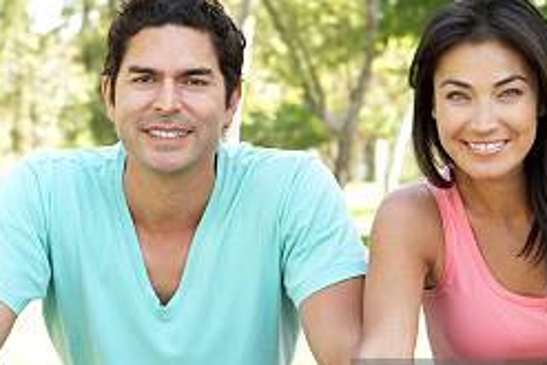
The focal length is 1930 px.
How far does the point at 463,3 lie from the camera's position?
326 cm

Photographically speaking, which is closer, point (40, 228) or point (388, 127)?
point (40, 228)

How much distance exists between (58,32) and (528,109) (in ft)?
110

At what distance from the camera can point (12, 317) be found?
3300 millimetres

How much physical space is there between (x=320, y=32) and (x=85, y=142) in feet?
55.6

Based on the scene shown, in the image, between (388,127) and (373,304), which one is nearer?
(373,304)

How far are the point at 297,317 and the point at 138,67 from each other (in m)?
0.53

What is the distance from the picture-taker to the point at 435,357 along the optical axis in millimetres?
3456

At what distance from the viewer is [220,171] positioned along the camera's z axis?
3.39m

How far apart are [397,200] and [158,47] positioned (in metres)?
0.49

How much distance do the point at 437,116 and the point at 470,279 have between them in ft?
0.95

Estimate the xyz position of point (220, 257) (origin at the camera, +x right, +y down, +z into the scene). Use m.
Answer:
(-0.09, 0.13, 3.29)

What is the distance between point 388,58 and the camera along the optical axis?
41645 millimetres

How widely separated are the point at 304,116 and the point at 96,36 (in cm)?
425

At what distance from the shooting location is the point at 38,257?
3.32 metres

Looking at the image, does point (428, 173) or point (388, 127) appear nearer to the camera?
point (428, 173)

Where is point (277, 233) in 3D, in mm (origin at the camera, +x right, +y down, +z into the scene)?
(8, 87, 3309)

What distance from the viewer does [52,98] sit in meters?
40.7

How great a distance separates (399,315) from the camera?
10.5 feet

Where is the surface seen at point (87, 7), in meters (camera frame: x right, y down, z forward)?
(-3.37, -3.17, 35.05)

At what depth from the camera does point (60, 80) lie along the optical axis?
41.1 metres
